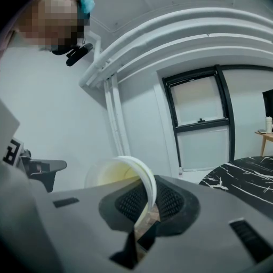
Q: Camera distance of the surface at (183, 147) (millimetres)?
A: Its depth is about 1226 mm.
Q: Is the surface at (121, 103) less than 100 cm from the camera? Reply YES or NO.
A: NO.
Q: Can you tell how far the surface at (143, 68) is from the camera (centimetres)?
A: It's about 102.4 cm away.
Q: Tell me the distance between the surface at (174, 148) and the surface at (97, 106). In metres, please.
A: Straight line: 1.508 m.
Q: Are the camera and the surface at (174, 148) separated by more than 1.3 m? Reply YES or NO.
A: NO.
